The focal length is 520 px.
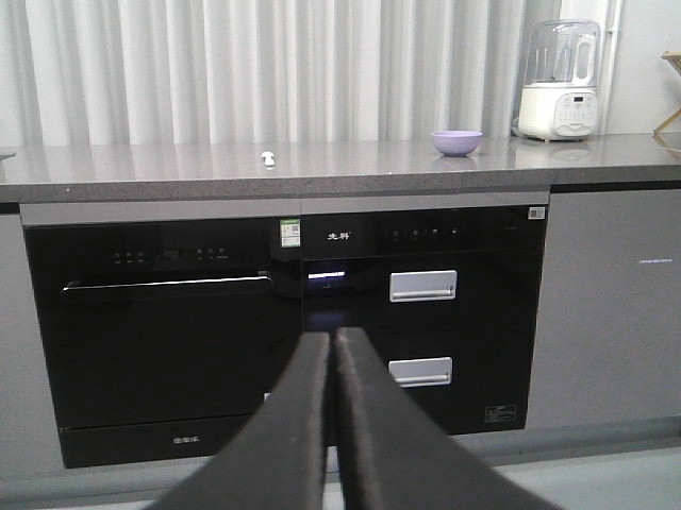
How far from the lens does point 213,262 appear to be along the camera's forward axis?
46.68 inches

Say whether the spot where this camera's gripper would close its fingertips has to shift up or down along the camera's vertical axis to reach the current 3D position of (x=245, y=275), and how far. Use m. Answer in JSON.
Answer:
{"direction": "down", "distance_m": 0.069}

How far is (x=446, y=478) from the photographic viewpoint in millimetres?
65

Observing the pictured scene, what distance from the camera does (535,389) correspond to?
4.574 ft

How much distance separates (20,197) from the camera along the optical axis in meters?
1.086

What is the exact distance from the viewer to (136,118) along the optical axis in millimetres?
1699

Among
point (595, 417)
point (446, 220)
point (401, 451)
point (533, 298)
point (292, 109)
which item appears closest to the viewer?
point (401, 451)

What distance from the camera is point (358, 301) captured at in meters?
1.260

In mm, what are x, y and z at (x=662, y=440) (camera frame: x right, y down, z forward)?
(951, 594, 1511)

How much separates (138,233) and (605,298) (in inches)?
44.61

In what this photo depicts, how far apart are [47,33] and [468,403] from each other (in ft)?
5.279

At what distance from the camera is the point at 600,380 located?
1.410 m

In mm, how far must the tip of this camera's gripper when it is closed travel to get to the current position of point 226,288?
1091

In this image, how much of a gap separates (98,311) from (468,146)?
975 mm

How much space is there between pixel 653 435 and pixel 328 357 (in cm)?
176.8

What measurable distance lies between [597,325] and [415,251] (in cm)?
53.1

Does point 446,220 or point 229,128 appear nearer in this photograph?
point 446,220

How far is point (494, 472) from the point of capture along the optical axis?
6.7 cm

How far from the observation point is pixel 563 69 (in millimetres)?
1667

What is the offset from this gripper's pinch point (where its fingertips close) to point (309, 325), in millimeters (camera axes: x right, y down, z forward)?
(-47, 194, 1141)

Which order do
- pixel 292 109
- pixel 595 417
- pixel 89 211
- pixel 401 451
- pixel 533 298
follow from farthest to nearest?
pixel 292 109 → pixel 595 417 → pixel 533 298 → pixel 89 211 → pixel 401 451

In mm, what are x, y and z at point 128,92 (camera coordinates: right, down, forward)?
(-629, -439, 1664)

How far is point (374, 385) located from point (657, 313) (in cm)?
153.5

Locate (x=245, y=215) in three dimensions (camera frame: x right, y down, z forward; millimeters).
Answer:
(-184, -38, 1163)

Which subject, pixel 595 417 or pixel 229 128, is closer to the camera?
pixel 595 417

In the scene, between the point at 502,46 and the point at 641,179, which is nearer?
the point at 641,179

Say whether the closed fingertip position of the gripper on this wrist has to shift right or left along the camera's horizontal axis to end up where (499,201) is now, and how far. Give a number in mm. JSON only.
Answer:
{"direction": "right", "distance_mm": 396}
